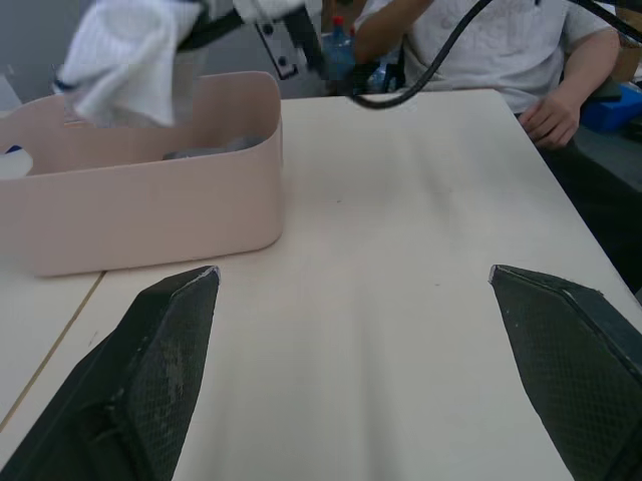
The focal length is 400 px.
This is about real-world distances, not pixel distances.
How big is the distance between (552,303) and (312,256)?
24.3cm

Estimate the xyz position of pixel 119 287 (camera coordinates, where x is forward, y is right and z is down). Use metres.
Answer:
(0.305, -0.154, 0.037)

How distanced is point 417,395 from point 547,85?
89.6cm

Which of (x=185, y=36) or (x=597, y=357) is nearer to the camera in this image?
(x=597, y=357)

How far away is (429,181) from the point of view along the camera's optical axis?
0.38 m

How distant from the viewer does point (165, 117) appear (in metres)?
0.23

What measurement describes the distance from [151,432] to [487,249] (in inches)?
11.23

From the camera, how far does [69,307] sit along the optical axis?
0.29 meters

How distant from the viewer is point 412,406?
21.4cm

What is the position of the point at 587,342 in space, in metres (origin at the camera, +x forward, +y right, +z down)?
(0.064, 0.044, 0.017)

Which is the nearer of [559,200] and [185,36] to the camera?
[185,36]

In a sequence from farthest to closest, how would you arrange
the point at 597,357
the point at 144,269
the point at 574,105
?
the point at 574,105 > the point at 144,269 > the point at 597,357

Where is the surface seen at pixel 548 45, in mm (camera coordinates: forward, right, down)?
(848, 492, -415)

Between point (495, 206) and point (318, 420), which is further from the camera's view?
point (495, 206)

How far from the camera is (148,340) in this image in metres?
0.06

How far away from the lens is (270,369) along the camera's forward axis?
0.783 feet

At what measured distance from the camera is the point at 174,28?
0.705 feet

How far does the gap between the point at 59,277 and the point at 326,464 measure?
25.8 centimetres

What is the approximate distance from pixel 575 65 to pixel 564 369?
3.228ft

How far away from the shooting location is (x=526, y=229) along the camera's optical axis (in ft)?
1.03

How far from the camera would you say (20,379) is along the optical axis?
249mm

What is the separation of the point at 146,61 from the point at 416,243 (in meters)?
0.22

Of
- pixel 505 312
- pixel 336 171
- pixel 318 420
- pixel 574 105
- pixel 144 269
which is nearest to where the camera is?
pixel 505 312
